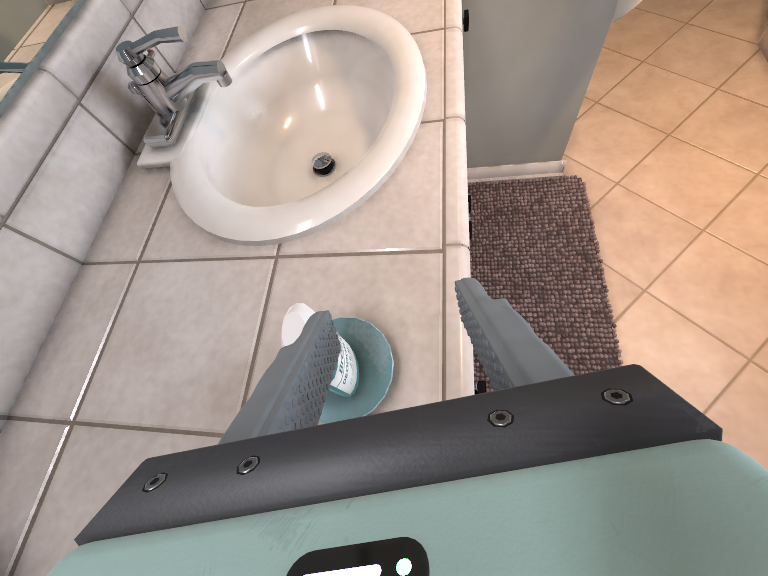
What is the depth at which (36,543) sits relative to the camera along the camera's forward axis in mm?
337

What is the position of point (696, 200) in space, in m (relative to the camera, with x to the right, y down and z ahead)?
(1.083, -0.303, 1.195)

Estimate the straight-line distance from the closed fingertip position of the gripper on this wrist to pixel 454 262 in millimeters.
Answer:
206

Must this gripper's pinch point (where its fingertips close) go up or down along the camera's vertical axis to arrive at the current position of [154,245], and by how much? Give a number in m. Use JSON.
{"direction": "up", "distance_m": 0.073}

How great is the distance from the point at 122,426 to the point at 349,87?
65.2cm

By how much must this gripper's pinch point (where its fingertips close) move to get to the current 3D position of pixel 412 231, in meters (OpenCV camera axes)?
(0.027, -0.081, 0.217)

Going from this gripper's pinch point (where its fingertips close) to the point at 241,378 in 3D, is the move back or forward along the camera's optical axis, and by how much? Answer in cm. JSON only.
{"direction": "forward", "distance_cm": 18.2}

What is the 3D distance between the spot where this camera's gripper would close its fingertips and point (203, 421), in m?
0.285

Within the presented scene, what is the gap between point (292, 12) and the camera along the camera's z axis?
660 mm

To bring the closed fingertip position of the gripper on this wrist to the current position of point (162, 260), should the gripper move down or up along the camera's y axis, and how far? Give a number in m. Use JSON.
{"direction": "up", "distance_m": 0.052}

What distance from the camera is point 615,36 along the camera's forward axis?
159.5 centimetres

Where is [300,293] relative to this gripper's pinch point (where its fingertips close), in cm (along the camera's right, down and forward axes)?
(-10.2, -0.8, 21.1)

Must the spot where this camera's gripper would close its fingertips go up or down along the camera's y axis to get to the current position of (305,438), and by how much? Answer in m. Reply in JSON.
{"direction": "down", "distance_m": 0.017}

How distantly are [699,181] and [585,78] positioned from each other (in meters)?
0.621

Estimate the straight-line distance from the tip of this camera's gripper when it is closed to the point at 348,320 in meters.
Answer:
0.176

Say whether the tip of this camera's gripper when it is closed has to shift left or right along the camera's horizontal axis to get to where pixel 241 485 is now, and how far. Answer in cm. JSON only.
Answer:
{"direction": "left", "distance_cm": 3.3}

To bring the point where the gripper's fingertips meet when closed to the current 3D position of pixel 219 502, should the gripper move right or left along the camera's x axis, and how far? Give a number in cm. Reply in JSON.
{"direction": "left", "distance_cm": 3.6}

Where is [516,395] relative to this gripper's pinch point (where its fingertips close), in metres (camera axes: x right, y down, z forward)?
(0.020, 0.007, -0.116)

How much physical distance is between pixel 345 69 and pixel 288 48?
0.109 meters

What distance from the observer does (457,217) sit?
0.397 m
